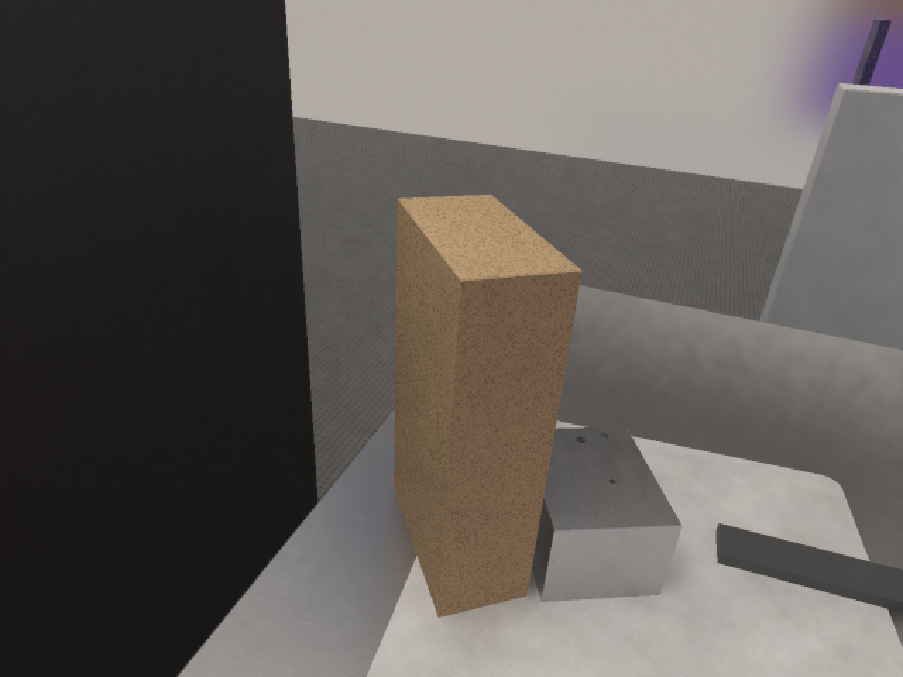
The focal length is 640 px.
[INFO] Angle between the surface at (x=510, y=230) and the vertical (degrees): 90
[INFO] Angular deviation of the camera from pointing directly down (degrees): 60
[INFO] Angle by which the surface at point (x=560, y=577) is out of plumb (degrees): 0
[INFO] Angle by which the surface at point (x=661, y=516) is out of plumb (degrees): 90
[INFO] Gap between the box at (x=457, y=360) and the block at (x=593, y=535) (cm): 0.8
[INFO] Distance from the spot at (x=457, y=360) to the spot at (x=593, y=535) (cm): 15.3
